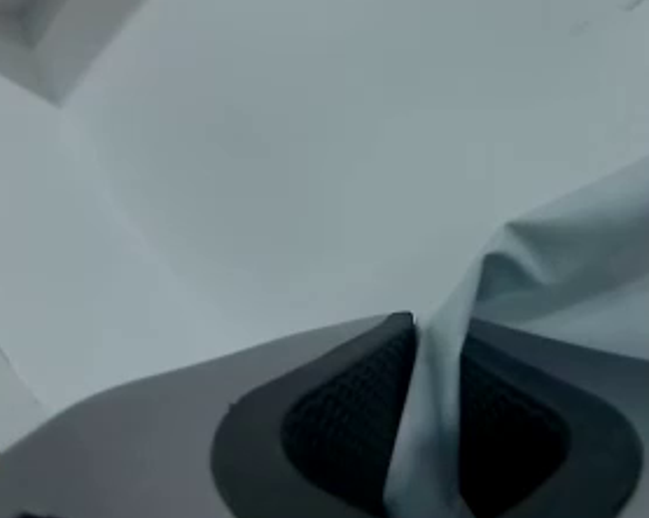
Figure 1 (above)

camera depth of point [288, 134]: 9.7 inches
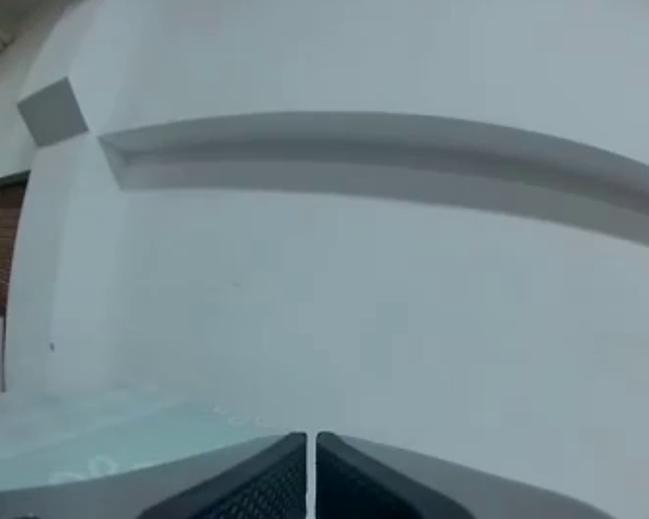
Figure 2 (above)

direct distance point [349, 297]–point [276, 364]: 10.8 inches
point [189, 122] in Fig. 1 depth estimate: 10.3 inches
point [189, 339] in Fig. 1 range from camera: 14.0 inches
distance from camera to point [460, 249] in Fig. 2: 28.2 inches
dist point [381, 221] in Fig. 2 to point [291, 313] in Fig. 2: 13.4 inches
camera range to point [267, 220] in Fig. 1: 11.1 inches
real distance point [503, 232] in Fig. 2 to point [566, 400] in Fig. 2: 18.8 inches
